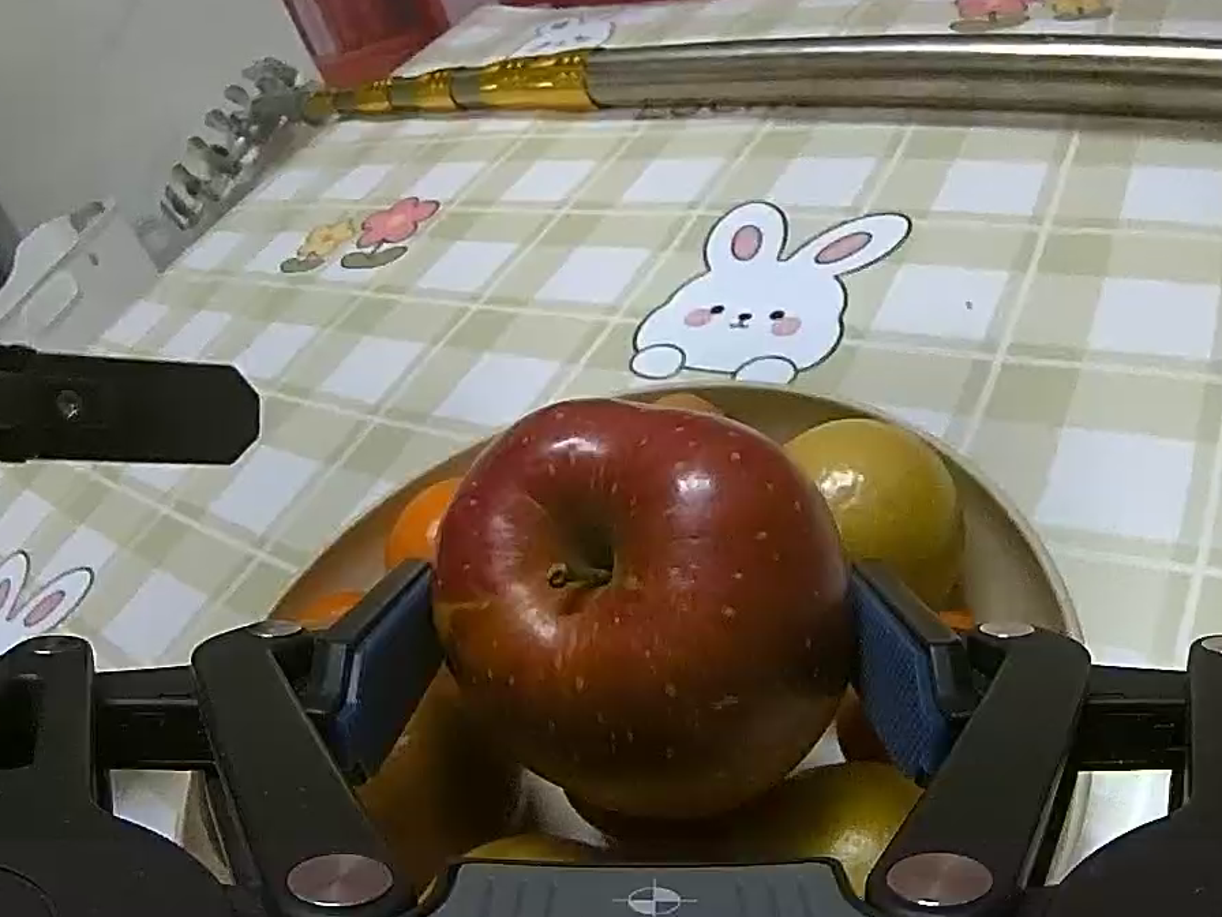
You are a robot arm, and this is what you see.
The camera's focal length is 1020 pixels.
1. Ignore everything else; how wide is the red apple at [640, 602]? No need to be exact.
5 centimetres
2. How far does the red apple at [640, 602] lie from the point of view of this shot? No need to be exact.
12 centimetres
